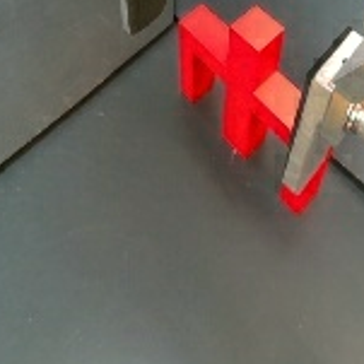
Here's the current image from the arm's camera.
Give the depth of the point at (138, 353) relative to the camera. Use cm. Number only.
28.3
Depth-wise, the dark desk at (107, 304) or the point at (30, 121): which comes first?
dark desk at (107, 304)
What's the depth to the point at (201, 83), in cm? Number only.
37.9
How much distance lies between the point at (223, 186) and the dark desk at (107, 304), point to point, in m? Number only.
0.126
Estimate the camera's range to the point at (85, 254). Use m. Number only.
0.318
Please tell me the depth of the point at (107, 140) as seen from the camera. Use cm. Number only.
36.8
